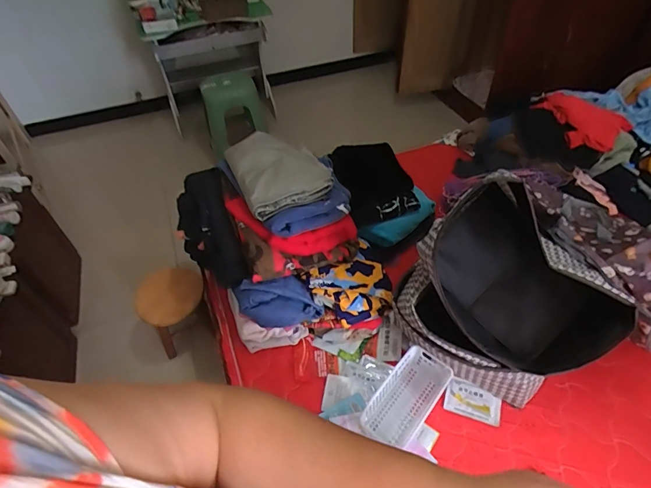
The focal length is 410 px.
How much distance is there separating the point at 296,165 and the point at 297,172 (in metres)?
0.03

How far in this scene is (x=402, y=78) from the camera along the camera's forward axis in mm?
2360

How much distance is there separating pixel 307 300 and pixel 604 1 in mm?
1595

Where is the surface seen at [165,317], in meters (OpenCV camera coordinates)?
(-0.586, 0.268, 1.489)

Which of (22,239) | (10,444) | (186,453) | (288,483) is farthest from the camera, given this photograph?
(22,239)

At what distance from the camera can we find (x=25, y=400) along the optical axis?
0.23 m

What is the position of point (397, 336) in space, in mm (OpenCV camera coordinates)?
(211, 273, 1192)

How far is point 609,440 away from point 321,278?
2.624 feet

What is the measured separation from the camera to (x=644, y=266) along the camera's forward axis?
0.88 m

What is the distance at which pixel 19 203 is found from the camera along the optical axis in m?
1.48

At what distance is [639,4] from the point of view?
5.209 feet

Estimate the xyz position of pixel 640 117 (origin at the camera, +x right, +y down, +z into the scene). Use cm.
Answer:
(115.2, -46.3, 148.6)

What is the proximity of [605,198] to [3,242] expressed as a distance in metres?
2.08

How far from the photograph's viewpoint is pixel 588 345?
0.89m

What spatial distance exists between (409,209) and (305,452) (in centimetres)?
103.2

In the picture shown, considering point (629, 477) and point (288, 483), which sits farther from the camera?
point (629, 477)

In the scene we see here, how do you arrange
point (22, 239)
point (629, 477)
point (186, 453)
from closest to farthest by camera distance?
1. point (186, 453)
2. point (629, 477)
3. point (22, 239)

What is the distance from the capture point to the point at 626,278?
89.8 centimetres

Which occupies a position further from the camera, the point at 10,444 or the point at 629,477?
the point at 629,477

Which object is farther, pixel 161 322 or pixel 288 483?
pixel 161 322

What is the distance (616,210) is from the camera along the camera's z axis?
4.669ft

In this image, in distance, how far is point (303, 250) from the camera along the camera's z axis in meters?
1.13

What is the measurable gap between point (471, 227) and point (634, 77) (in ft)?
4.07
